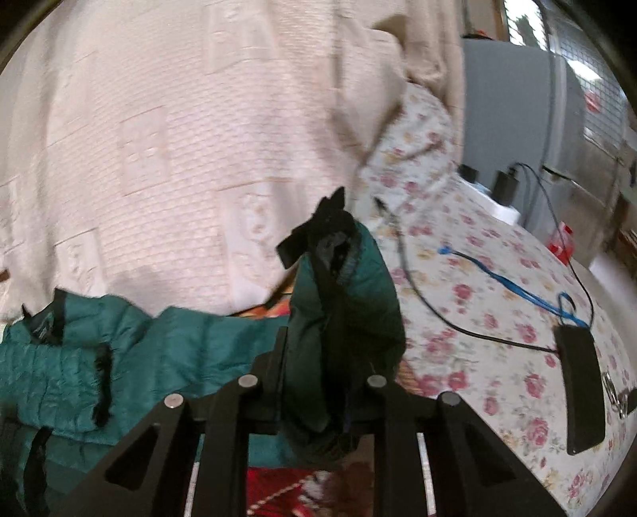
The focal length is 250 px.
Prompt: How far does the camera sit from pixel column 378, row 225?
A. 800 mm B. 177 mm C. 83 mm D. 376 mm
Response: D. 376 mm

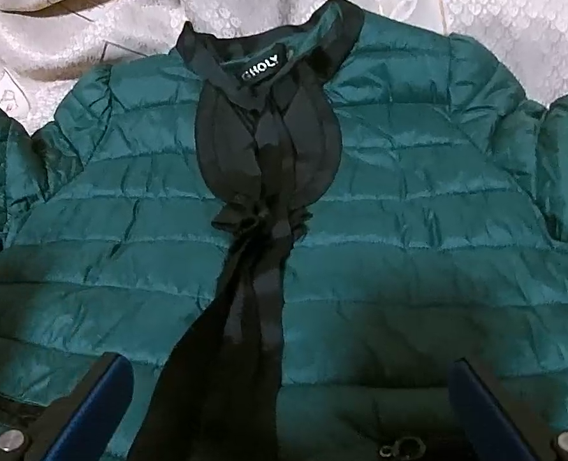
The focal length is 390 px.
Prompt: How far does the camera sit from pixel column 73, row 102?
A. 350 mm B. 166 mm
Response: A. 350 mm

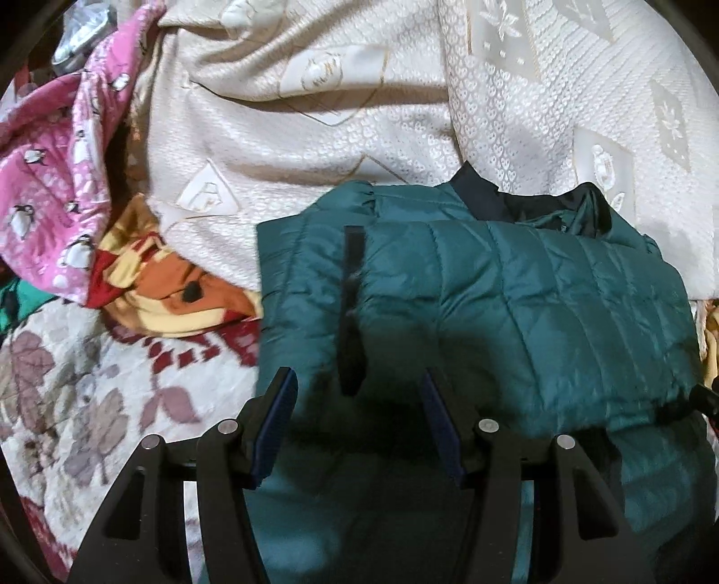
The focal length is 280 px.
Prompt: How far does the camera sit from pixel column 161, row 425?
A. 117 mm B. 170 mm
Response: B. 170 mm

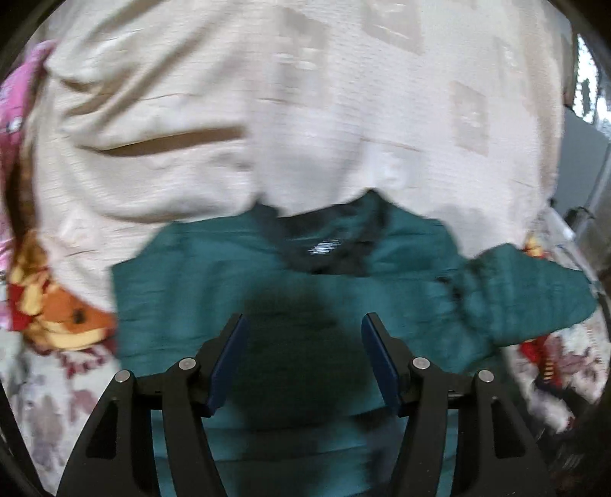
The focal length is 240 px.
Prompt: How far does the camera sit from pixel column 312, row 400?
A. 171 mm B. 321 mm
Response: A. 171 mm

